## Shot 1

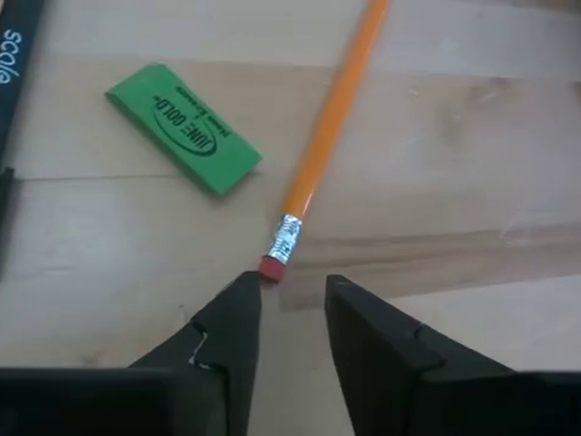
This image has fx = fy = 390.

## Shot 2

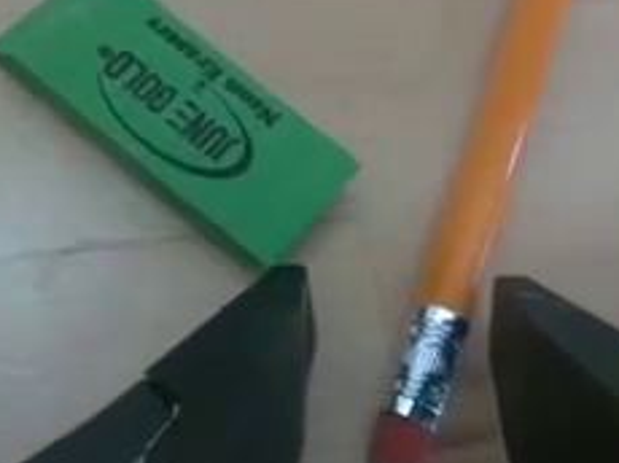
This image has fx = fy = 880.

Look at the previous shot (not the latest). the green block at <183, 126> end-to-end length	4.2 centimeters
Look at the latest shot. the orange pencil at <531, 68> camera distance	11.5 centimeters
